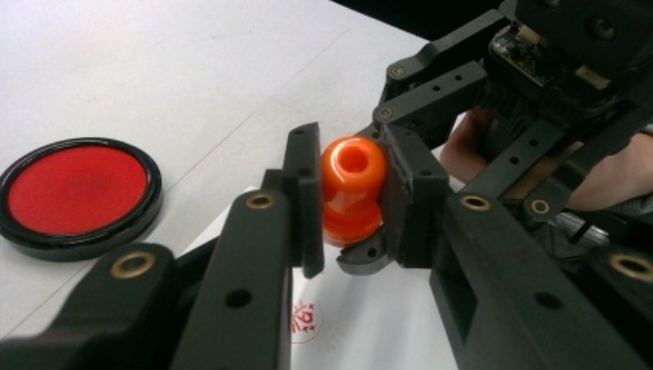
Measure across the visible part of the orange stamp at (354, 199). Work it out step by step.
Physical size ≈ 3.3 cm
Endpoints: (354, 136), (354, 242)
Size in the image = 242 - 136 = 106 px
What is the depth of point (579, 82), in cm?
11.6
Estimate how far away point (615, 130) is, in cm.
11.7
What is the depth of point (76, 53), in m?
0.241
